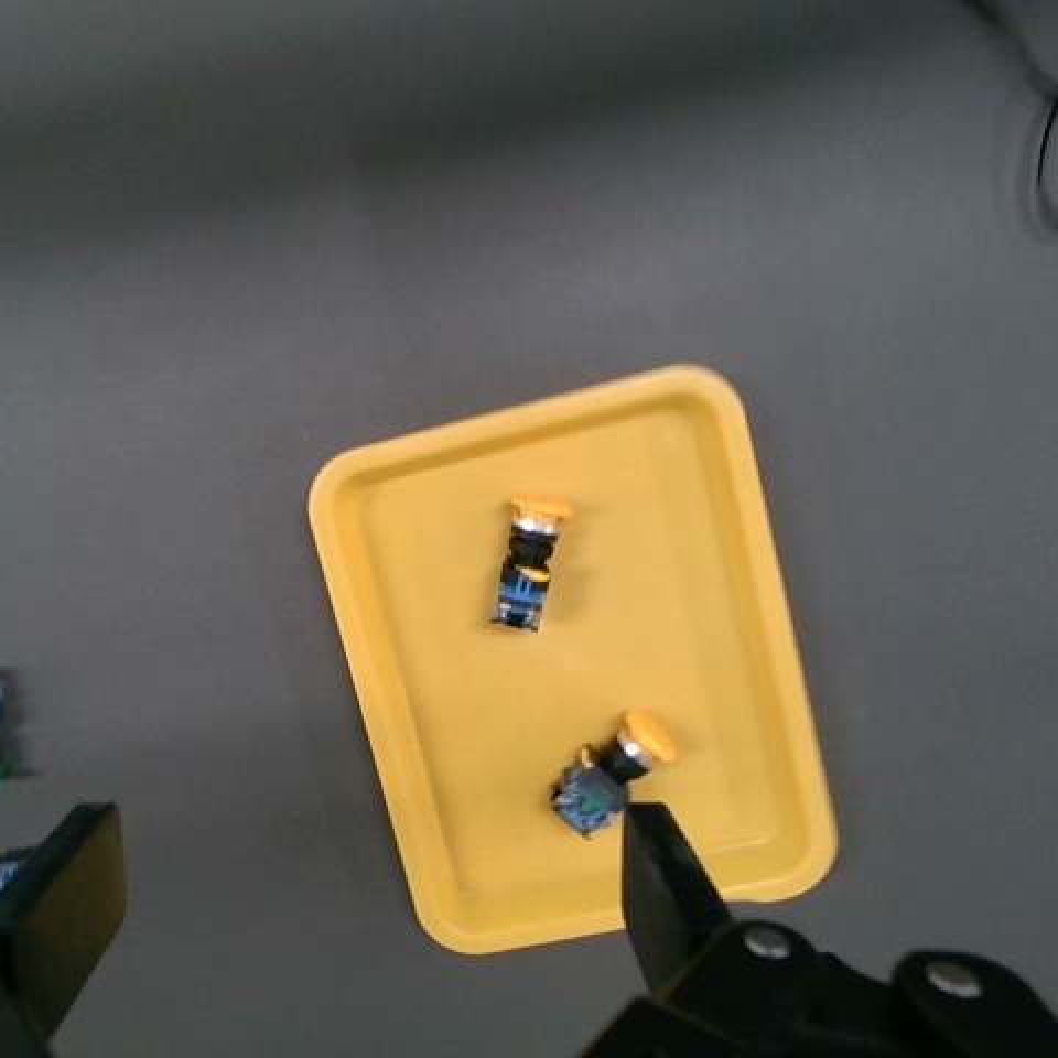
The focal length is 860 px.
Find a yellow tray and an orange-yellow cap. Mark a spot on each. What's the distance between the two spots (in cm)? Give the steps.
Yellow tray: at (666, 622), depth ≈ 54.2 cm
Orange-yellow cap: at (649, 732), depth ≈ 52.7 cm
Difference in the image plane ≈ 6.8 cm
Depth difference = 54.2 − 52.7 = 1.5 cm
Straight-line distance = √(difference in the image plane² + depth difference²) = √(6.8² + 1.5²) = 7.0 cm
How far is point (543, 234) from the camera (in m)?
0.52
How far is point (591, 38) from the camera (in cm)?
50.8
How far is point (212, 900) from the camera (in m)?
0.60
